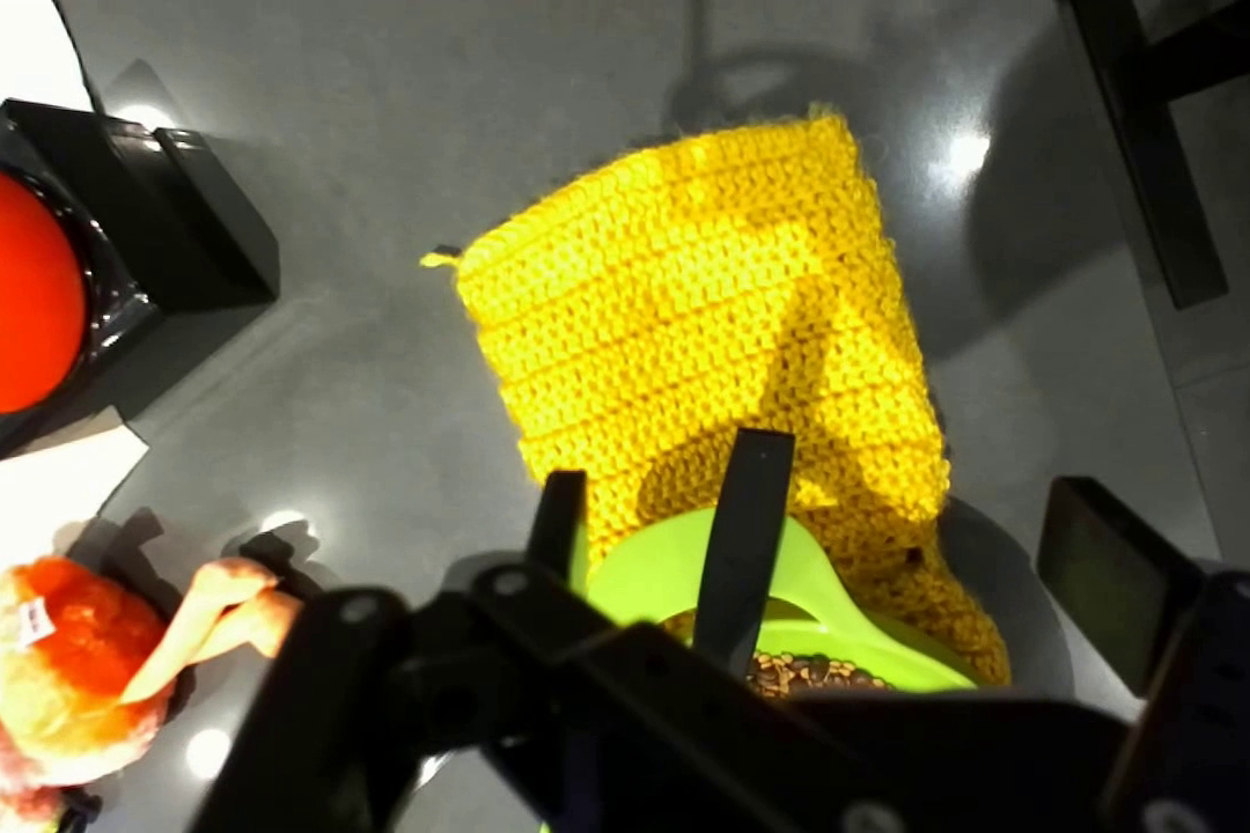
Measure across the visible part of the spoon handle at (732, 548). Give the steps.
Physical size ≈ 2.1 cm
Edge pixels: (707, 543), (776, 559)
Apparent size = √((776 − 707)² + (559 − 543)²) = 71 px
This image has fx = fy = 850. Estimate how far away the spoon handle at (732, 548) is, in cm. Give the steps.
Depth = focal length × physical size / apparent size = 850 × 2.1 / 71 = 25.1 cm
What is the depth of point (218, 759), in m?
0.435
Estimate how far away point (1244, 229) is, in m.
1.149
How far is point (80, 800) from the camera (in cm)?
44.2
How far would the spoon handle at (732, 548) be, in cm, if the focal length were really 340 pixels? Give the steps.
Depth = focal length × physical size / apparent size = 340 × 2.1 / 71 = 10.1 cm
